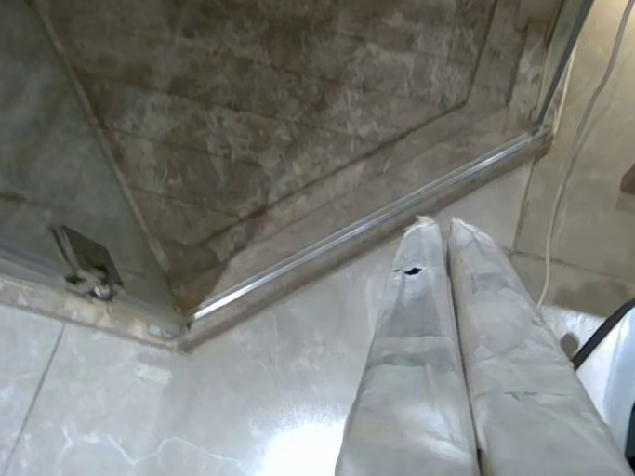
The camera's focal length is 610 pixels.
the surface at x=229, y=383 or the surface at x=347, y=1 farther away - The surface at x=347, y=1
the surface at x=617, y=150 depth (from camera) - 79.6 cm
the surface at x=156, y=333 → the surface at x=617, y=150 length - 66.7 cm
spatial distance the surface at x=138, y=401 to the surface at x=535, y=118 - 62.6 cm
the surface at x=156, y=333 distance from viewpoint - 81.0 cm
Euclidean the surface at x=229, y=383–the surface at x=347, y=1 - 56.7 cm
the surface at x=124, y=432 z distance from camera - 77.7 cm
